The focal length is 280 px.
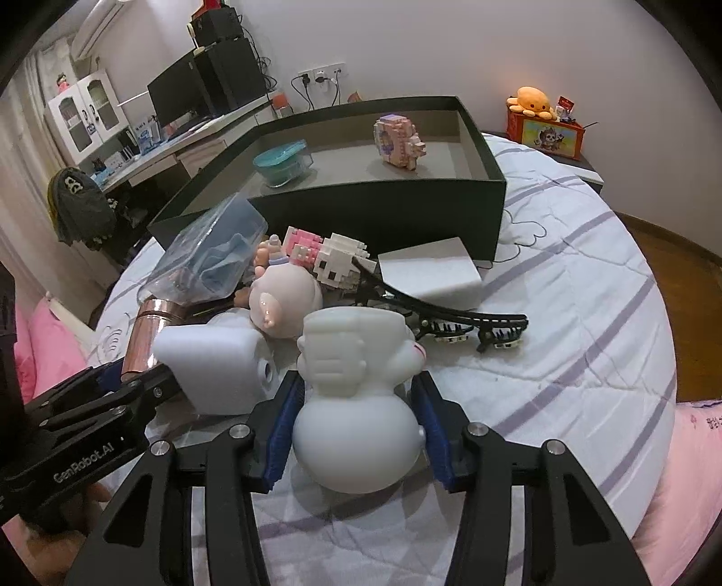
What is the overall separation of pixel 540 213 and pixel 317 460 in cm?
22.1

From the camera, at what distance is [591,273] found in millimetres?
133

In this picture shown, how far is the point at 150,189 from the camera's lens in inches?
53.22

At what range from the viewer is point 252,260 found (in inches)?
5.69

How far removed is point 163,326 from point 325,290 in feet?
0.32

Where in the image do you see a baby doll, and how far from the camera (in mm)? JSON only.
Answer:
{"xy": [284, 299], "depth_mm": 130}

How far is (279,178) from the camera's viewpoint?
26.1 cm

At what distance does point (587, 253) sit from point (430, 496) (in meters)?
0.18

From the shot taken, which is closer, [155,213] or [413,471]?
[413,471]

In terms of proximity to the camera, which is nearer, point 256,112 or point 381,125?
point 381,125

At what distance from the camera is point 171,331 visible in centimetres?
11.3

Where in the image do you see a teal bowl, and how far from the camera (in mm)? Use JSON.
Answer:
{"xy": [281, 162], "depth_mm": 248}

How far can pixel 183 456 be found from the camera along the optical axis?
6.3cm

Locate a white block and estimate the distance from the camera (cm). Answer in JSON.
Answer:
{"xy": [428, 270], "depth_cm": 13.8}

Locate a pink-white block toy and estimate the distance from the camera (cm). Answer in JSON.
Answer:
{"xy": [327, 259], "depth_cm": 14.1}

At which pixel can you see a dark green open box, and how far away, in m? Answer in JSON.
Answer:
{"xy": [383, 202], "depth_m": 0.142}

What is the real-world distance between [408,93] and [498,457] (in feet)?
4.58

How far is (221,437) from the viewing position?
69mm

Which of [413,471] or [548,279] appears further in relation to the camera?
[548,279]

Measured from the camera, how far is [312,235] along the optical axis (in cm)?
15.0

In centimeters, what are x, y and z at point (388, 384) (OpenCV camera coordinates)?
(1.1, 2.5, 9.0)

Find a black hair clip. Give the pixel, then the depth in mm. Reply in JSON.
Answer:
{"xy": [456, 318], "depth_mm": 123}

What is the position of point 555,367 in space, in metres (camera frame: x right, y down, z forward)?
(0.098, 0.029, 0.109)
